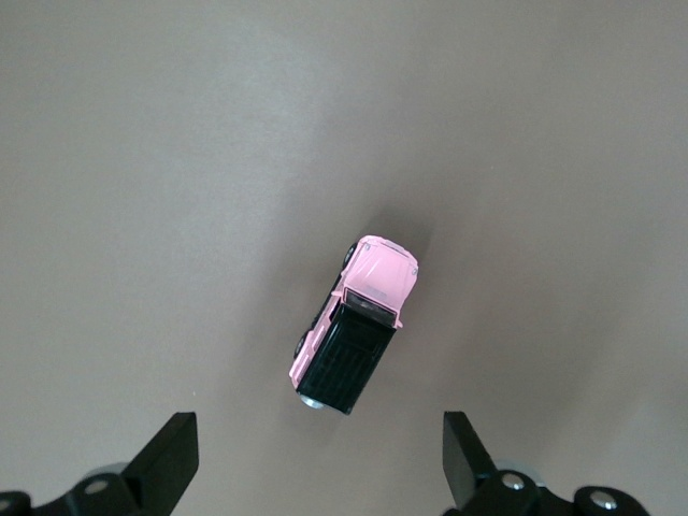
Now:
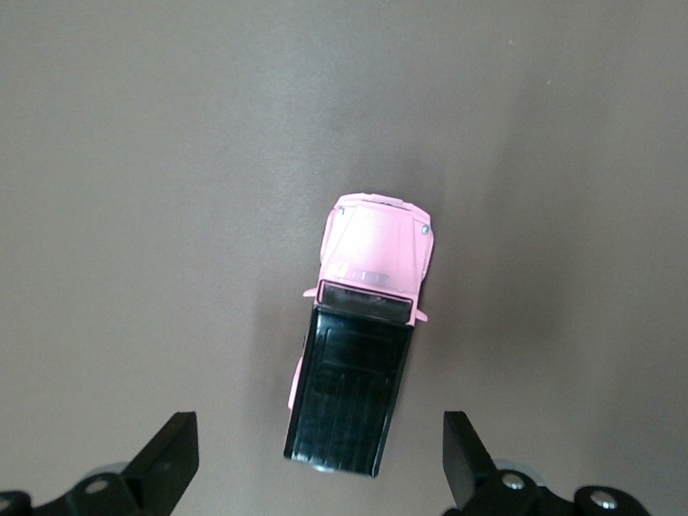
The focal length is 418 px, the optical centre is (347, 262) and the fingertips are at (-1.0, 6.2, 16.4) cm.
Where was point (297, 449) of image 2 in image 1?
[305, 388]
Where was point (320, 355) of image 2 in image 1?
[337, 333]
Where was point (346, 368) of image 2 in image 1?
[351, 345]
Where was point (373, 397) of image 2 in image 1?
[362, 366]
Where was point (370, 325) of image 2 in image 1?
[370, 322]
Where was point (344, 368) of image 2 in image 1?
[349, 345]
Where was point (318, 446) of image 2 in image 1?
[319, 389]
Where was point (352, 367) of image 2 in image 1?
[354, 345]
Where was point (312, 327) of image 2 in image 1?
[335, 314]
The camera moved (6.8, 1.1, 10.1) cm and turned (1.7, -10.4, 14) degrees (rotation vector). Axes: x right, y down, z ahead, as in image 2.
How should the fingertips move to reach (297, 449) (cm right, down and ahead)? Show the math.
Same point in image 1: (305, 388)
Lens distortion: small
Without the rotation = (305, 388) rotated by (-1.7, 10.4, -14) degrees = (414, 399)
Disparity in x = 414 − 297 = 117 px
Pixels from centre = 414 − 347 = 67 px
Depth = (focal length × move right − pixels from centre × move ahead) / disparity = (418 × 6.8 − 67 × 10.1) / 117 = (2842.4 − 676.7) / 117 = 2165.7 / 117 = 18.5 cm
Right of the camera = (x − centre x) × depth / focal length = (297 − 347) × 18.5 / 418 = -2.2 cm
Down from the camera = (y − centre y) × depth / focal length = (449 − 262) × 18.5 / 418 = 8.3 cm
Offset = (right, down, depth) − fingertips = (-2.2, 8.3, 18.5) − (-1.0, 6.2, 16.4) = (-1.2, 2.1, 2.1) cm
If I closed now, would that point be between the fingertips? no
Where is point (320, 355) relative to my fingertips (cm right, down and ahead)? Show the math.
Same point in image 1: (337, 333)
Lens distortion: small
Without the rotation = (337, 333) rotated by (-1.7, 10.4, -14) degrees = (432, 338)
Disparity in x = 432 − 320 = 112 px
Pixels from centre = 432 − 347 = 85 px
Depth = (focal length × move right − pixels from centre × move ahead) / disparity = (418 × 6.8 − 85 × 10.1) / 112 = (2842.4 − 858.5) / 112 = 1983.9 / 112 = 17.7 cm
Right of the camera = (x − centre x) × depth / focal length = (320 − 347) × 17.7 / 418 = -1.1 cm
Down from the camera = (y − centre y) × depth / focal length = (355 − 262) × 17.7 / 418 = 3.9 cm
Offset = (right, down, depth) − fingertips = (-1.1, 3.9, 17.7) − (-1.0, 6.2, 16.4) = (-0.1, -2.3, 1.3) cm
If I closed now, would that point be between the fingertips? no
